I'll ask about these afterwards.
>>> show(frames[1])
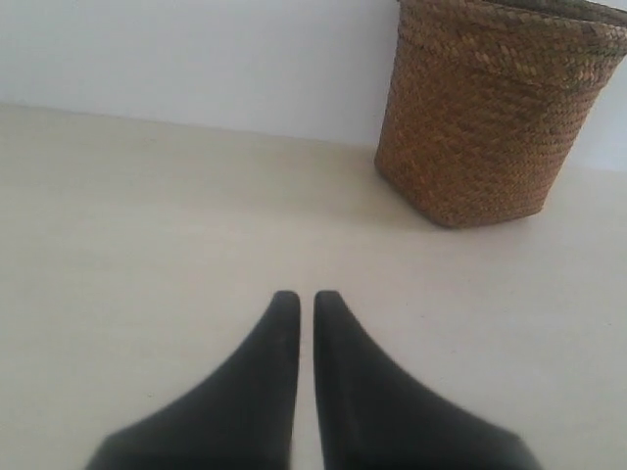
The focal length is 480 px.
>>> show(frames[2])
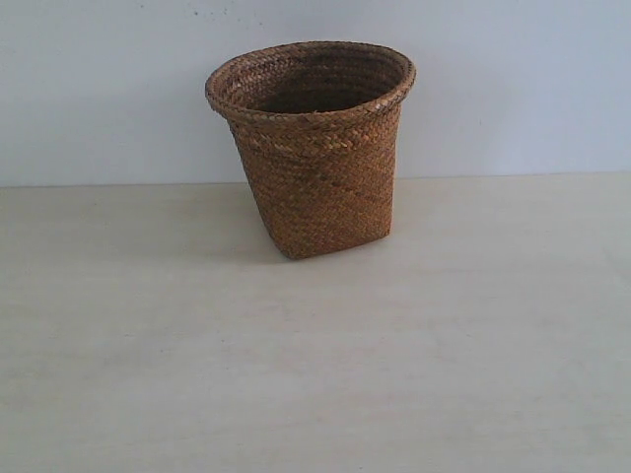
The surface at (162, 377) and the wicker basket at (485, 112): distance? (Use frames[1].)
36.1 cm.

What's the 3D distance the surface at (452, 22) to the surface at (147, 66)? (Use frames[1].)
36.7 cm.

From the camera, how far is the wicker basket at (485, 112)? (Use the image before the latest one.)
45.9 cm.

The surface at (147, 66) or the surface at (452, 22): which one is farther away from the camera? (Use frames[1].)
The surface at (147, 66).

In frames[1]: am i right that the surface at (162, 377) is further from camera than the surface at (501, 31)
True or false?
False.

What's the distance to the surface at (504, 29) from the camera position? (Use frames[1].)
40.5 cm.

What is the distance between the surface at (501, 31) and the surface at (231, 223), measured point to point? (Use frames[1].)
29.6 cm.

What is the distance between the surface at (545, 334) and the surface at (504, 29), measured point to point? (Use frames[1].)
25.7 cm.

